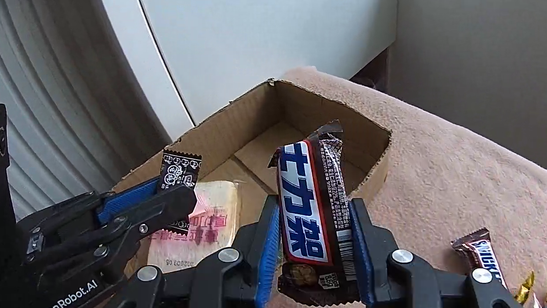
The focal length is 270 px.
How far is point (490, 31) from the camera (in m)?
0.521
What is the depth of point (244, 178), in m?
0.279
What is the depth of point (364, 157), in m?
0.259
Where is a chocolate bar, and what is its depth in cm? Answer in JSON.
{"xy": [318, 275], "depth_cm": 9.2}
